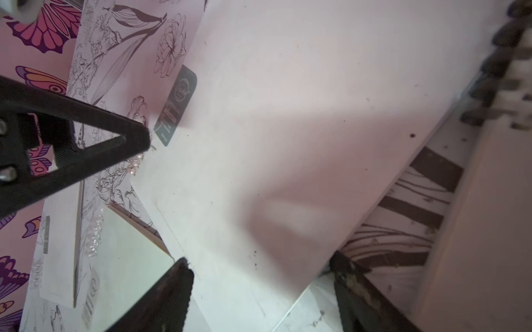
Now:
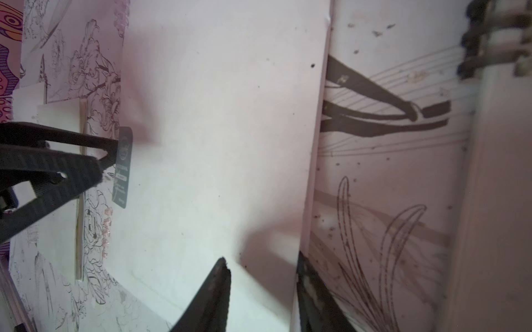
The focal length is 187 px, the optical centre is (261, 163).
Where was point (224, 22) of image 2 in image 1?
[311, 123]
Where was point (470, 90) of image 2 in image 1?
out of view
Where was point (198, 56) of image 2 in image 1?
[277, 155]
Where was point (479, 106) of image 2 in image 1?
out of view
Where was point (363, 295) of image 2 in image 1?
moved
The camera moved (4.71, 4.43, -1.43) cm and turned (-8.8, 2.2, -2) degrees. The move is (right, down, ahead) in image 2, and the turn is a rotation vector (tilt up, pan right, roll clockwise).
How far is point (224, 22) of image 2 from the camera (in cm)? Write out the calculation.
In image 1: (311, 123)
Lens distortion: small, but non-square pixels can throw off triangulation
Depth by eye ≈ 11.3 cm
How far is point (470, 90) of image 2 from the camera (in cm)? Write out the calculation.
In image 1: out of view, so can't triangulate
Depth by eye ≈ 7.1 cm
